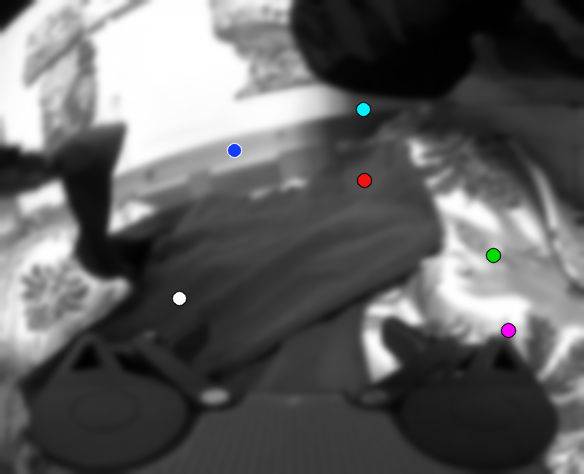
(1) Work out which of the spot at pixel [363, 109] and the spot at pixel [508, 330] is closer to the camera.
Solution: I'd say the spot at pixel [508, 330].
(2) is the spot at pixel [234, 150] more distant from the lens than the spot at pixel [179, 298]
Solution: yes
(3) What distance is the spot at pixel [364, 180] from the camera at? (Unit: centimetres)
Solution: Close to 34.4 centimeters.
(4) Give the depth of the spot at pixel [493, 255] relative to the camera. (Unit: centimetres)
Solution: The spot at pixel [493, 255] sits about 20.0 centimeters away.
